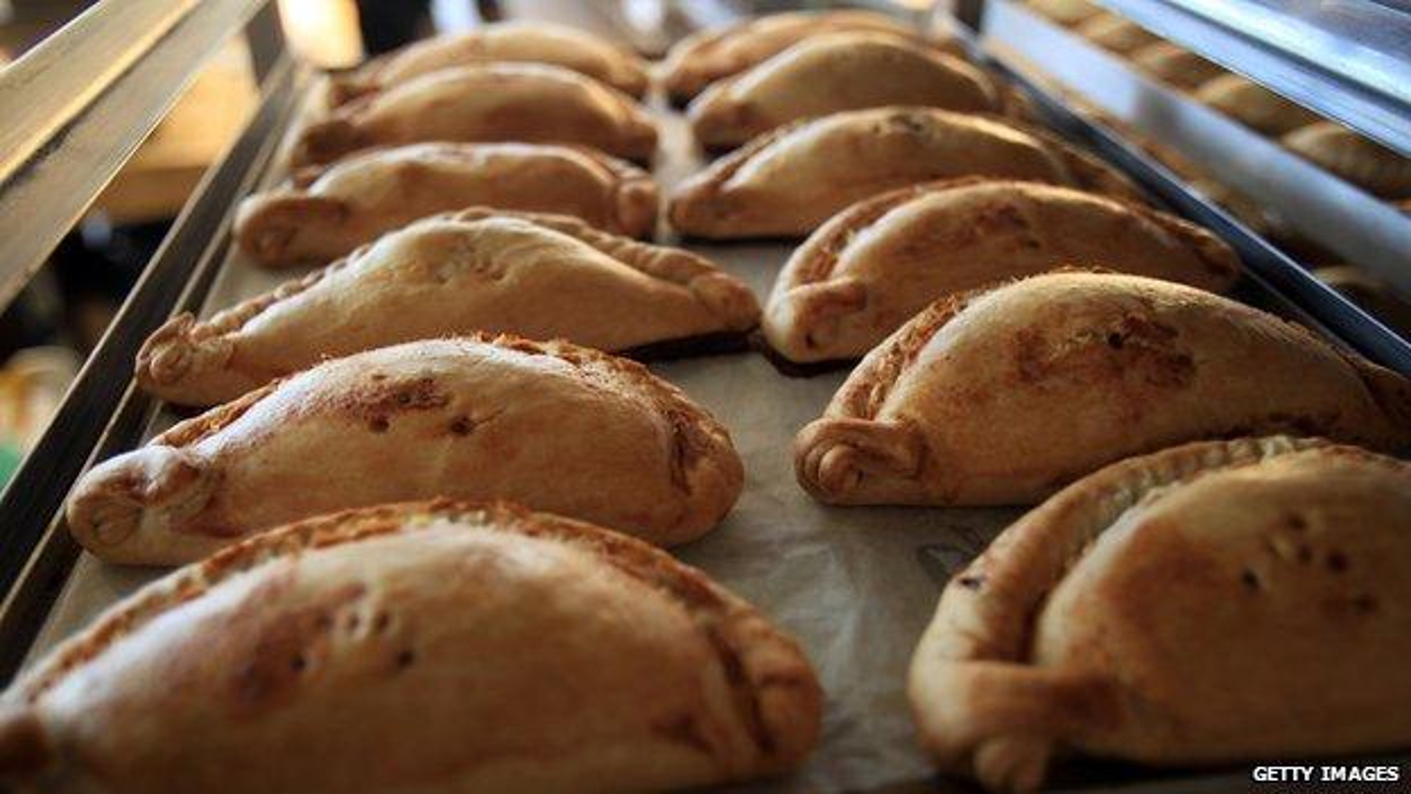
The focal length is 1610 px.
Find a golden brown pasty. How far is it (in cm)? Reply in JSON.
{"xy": [421, 449], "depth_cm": 47.1}
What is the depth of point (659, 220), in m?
0.70
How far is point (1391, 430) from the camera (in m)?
0.51
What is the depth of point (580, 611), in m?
0.41
